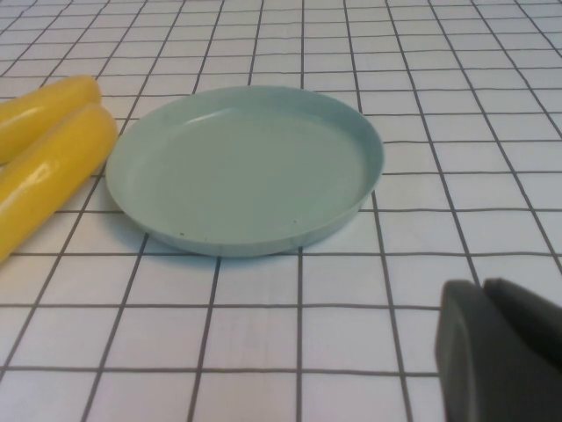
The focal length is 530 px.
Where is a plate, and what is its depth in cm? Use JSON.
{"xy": [241, 170], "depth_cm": 39.0}
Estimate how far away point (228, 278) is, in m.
0.32
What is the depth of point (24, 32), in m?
0.63
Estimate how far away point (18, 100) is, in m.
0.39
